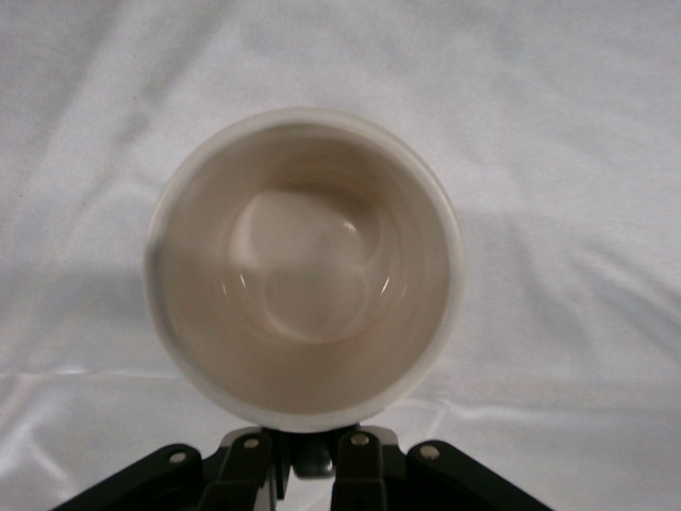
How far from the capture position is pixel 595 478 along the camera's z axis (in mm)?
215

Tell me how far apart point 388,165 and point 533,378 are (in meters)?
0.138

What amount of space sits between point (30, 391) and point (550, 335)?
292 mm

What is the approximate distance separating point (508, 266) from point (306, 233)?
0.361 feet

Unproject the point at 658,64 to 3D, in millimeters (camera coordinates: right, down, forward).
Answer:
(162, -99, 210)

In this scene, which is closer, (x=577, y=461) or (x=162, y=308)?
(x=162, y=308)

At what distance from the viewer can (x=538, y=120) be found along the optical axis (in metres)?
0.214

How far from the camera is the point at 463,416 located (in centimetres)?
21.9

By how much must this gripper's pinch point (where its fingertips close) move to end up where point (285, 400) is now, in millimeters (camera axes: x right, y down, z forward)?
(-9, -10, -21)

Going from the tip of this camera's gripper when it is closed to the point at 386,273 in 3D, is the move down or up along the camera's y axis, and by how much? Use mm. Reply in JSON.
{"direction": "up", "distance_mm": 53}

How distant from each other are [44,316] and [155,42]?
6.61 inches

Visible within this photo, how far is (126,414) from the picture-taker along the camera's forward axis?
231 mm

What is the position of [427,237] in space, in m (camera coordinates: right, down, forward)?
(0.037, -0.009, 0.184)

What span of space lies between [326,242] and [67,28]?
198 mm

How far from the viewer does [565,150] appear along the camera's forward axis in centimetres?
21.3

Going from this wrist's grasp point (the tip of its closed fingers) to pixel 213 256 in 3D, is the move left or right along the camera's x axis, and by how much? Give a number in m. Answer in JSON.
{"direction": "left", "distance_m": 0.041}

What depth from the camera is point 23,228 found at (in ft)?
0.766

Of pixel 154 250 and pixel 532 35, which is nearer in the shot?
pixel 154 250

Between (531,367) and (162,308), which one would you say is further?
(531,367)

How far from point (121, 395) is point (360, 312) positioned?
152mm

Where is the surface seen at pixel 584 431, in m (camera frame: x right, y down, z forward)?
(0.127, 0.092, 0.215)

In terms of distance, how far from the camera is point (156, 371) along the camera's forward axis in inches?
9.06

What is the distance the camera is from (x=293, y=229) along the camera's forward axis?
18.0 cm

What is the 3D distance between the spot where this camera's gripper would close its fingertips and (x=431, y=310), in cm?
6.4

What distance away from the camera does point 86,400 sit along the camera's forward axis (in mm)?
233
